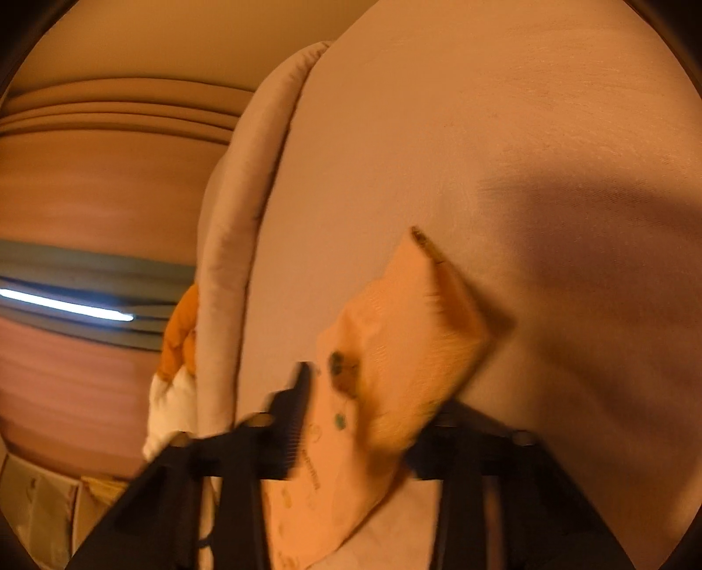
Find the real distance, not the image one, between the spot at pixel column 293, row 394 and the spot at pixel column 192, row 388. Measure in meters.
Approx. 0.709 meters
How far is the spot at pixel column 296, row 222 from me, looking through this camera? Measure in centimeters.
Approx. 23.6 centimeters
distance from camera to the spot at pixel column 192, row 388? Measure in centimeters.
Approx. 62.7 centimeters
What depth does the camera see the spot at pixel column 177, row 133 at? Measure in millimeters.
Approx. 881 millimeters
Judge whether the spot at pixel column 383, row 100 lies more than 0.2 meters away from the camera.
No
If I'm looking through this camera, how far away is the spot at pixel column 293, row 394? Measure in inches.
Approx. 3.6 inches
